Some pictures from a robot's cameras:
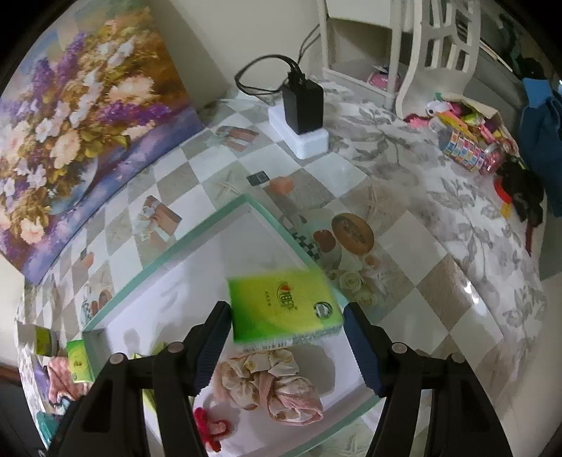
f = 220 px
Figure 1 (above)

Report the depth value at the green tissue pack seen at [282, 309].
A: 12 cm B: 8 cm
A

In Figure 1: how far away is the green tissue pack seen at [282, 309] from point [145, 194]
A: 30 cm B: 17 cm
A

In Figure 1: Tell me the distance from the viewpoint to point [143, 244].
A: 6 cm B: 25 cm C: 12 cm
B

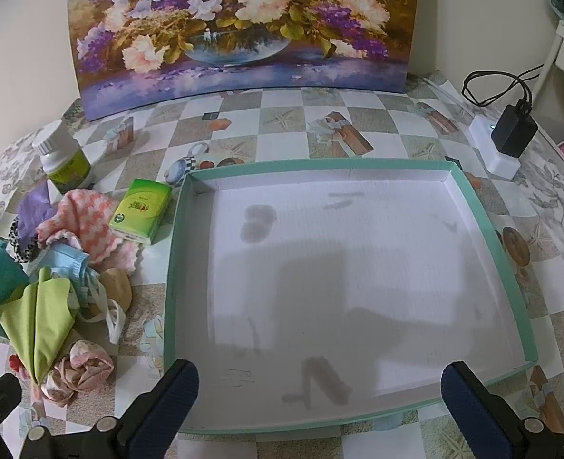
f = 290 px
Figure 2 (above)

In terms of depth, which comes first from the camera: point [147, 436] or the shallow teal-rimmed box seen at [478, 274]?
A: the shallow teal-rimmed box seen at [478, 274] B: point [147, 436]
B

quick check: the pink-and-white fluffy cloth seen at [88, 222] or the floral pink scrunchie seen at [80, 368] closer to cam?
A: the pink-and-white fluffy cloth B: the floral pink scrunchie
B

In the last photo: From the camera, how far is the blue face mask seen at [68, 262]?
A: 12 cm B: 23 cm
B

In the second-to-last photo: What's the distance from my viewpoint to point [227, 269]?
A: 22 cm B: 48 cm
A

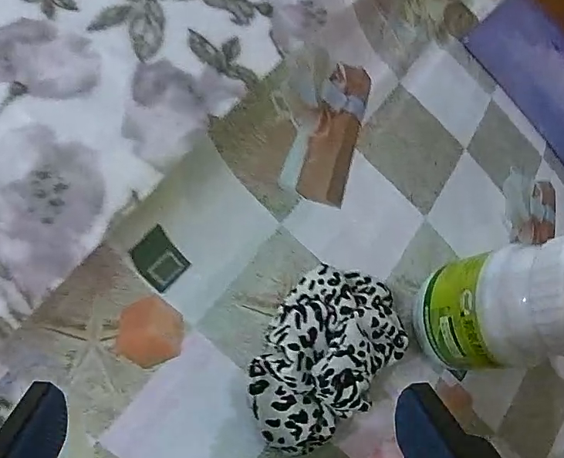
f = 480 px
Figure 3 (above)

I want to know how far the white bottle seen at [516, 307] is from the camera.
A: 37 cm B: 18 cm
B

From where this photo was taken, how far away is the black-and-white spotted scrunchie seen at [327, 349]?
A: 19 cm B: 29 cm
A

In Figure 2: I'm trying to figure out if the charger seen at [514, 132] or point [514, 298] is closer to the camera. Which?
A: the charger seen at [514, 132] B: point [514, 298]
B

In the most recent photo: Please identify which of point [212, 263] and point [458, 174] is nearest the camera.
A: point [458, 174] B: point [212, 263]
B

